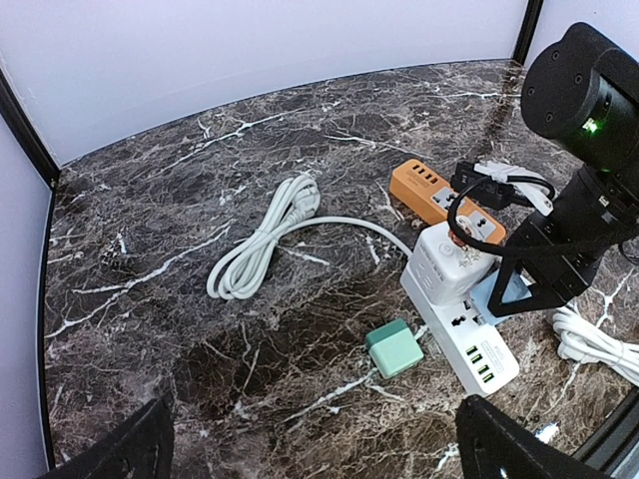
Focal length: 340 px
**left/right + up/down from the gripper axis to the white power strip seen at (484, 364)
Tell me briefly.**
The gripper should go 6 inches right and 5 inches down.

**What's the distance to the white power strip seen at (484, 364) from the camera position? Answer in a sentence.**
The depth of the white power strip seen at (484, 364) is 11 inches.

